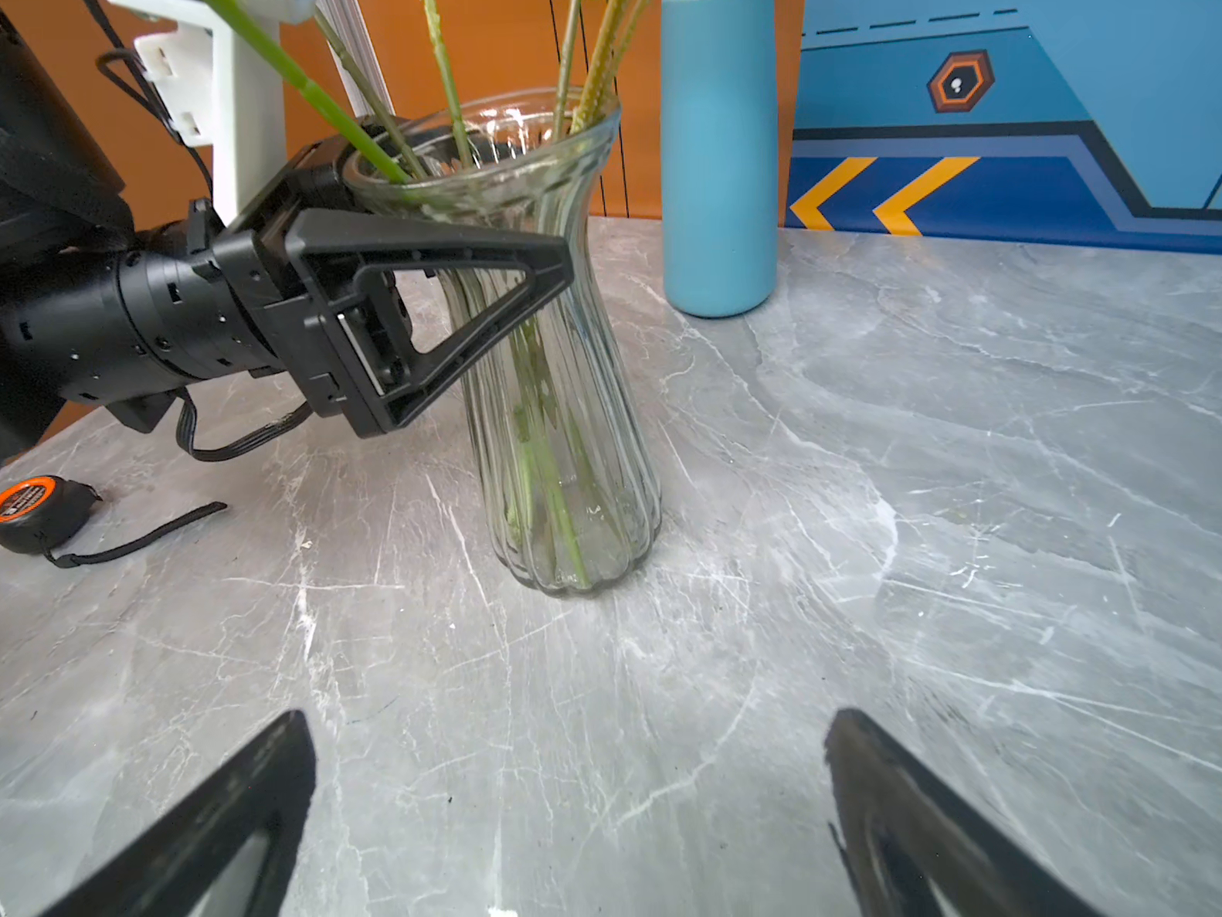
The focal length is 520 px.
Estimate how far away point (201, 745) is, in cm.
27.5
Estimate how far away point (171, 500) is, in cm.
42.6
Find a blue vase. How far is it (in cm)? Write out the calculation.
Location: (718, 69)
Endpoints: (661, 154), (777, 153)
Size in the image = √((777 − 661)² + (154 − 153)²) = 116 px
Real size ≈ 8.4 cm
Distance = focal length × real size ÷ size in the image = 520 × 8.4 ÷ 116 = 37.7 cm
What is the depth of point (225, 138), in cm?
15.9
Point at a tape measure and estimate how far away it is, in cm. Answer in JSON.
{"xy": [39, 513], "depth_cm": 39.4}
